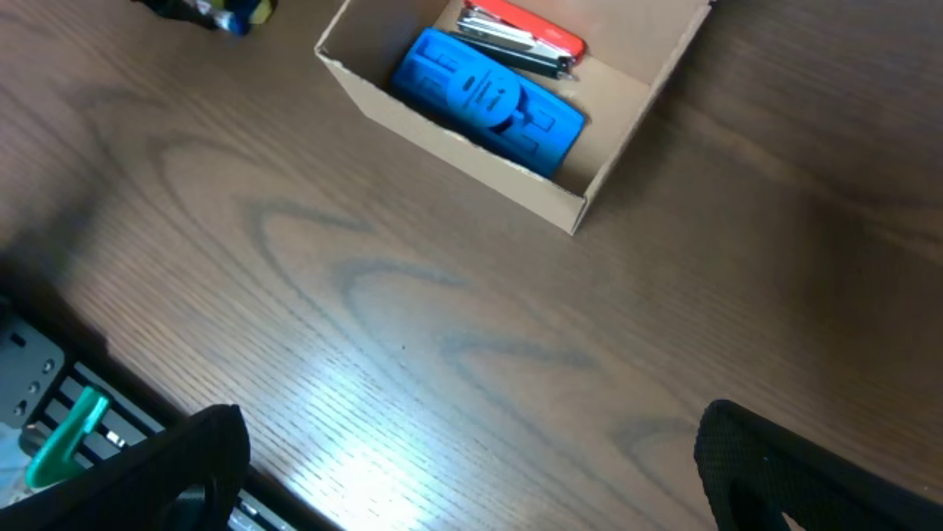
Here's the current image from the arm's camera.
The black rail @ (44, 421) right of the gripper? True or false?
false
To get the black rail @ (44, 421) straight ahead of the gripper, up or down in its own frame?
down
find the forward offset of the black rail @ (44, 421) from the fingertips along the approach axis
20.8 centimeters
